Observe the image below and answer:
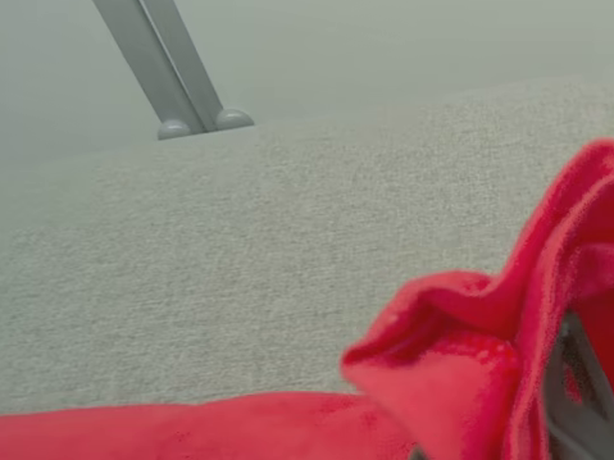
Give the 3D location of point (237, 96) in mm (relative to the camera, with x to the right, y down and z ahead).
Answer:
(-69, -146, 767)

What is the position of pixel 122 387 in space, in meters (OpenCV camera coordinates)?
(-0.064, 0.058, 0.255)

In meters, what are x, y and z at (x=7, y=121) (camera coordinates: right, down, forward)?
(-0.315, -0.117, 0.825)

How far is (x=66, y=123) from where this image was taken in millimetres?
817

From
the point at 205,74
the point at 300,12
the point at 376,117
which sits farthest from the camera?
the point at 205,74

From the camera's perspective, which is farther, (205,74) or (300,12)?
(205,74)

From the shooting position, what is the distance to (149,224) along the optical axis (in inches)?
13.65

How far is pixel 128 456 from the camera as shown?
217 mm

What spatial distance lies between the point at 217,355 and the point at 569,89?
9.71 inches

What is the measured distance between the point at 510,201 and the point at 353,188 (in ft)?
0.267

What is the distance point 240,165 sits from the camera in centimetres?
38.1

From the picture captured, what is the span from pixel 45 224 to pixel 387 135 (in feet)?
0.599

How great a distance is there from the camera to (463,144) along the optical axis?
1.077 feet

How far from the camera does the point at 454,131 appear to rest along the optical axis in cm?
34.5

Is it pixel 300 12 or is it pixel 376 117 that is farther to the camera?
pixel 300 12

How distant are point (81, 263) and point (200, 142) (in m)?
0.123

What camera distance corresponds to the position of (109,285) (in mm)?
311

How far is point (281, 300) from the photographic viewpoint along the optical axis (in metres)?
0.267

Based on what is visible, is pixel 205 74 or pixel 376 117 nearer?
pixel 376 117

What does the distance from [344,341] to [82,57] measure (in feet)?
2.027

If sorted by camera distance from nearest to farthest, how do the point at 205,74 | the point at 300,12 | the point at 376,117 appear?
the point at 376,117 → the point at 300,12 → the point at 205,74

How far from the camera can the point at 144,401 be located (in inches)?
9.65

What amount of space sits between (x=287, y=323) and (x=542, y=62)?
1.784ft
